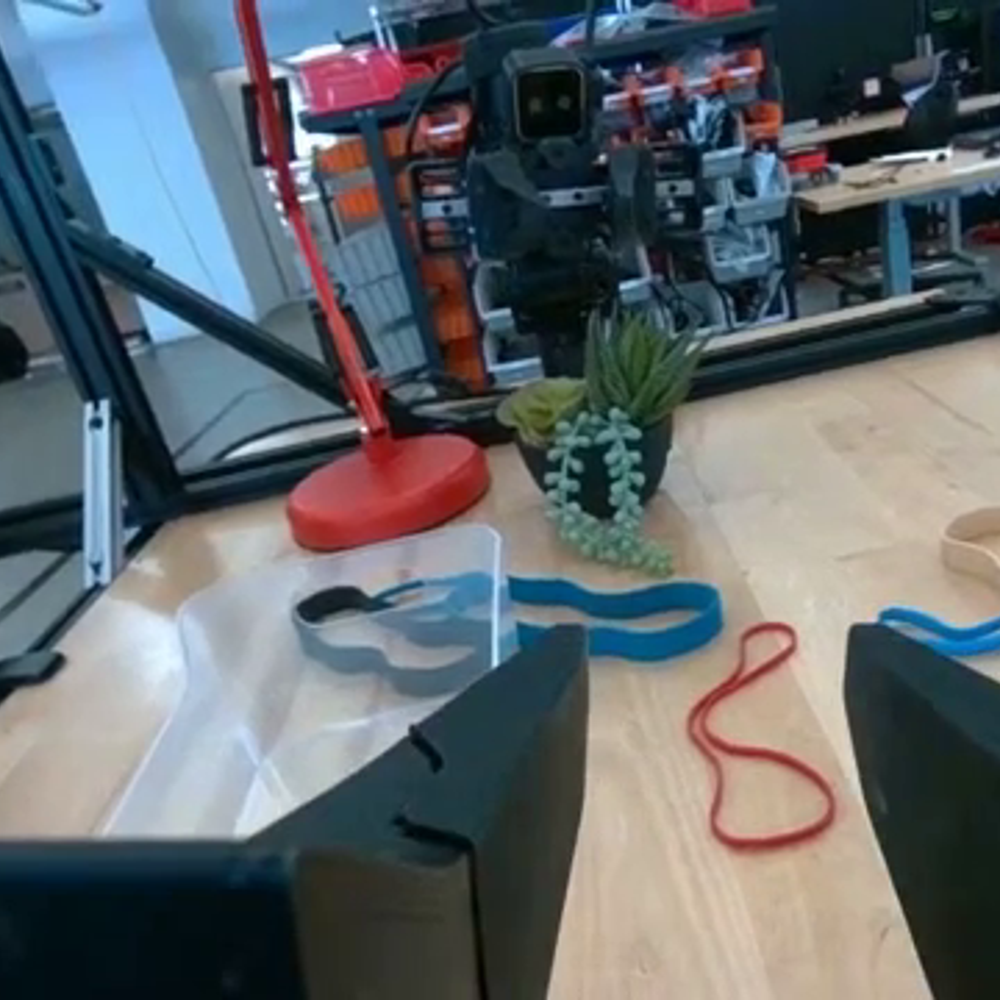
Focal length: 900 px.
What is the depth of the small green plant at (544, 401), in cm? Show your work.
Physical span: about 4.5 cm
Opposite edges: (517, 431), (566, 378)
Apparent span = sqrt((566 - 517)^2 + (431 - 378)^2) = 72 px
Distance from the camera = focal length * physical span / apparent span = 900 * 4.5 / 72 = 56.2 cm
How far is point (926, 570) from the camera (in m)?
0.438
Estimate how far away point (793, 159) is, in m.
2.451
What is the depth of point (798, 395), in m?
0.707
